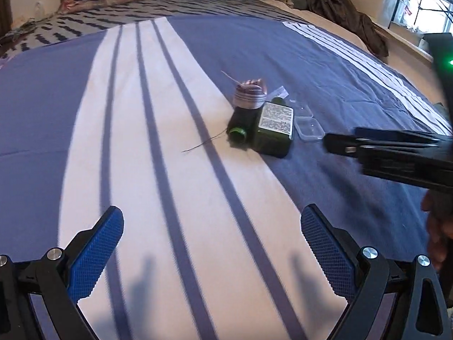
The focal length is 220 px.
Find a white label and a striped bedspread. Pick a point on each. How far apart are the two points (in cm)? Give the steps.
White label: pixel (276, 117), depth ≈ 22.4 cm
Striped bedspread: pixel (212, 285), depth ≈ 12.6 cm
Difference in the image plane ≈ 13.9 cm
Depth difference = 22.4 - 12.6 = 9.8 cm
Total distance = √(difference in the image plane² + depth difference²) = √(13.9² + 9.8²) = 17.0 cm
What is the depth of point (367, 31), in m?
0.828
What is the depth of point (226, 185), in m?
0.189
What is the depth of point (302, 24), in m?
0.805
